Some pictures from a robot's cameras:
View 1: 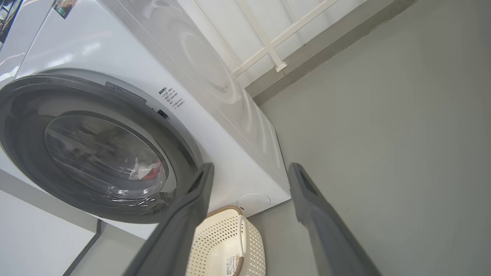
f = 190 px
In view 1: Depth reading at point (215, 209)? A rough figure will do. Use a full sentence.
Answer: Seen from the camera, point (215, 209) lies at a depth of 60 cm.
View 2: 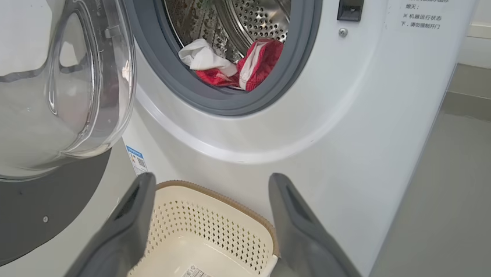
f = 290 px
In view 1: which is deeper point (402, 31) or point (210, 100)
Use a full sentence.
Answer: In terms of distance to the camera, between point (402, 31) and point (210, 100) the larger belongs to point (402, 31).
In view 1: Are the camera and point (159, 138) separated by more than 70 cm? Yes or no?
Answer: no
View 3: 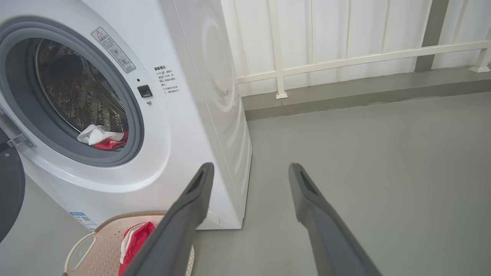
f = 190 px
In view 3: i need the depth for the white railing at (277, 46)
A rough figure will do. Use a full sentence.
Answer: The white railing at (277, 46) sits 99 cm from the camera.
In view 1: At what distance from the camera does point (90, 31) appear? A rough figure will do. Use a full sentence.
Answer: The camera sees point (90, 31) at a depth of 30 cm.
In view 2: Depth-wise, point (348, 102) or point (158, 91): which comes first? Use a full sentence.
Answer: Comparing point (348, 102) with point (158, 91), the nearer to the camera is point (348, 102).
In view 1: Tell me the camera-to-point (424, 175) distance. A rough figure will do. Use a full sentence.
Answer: The depth of point (424, 175) is 41 cm.
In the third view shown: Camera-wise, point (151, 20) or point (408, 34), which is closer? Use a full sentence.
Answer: Between point (408, 34) and point (151, 20), the nearer to the camera turns out to be point (151, 20).
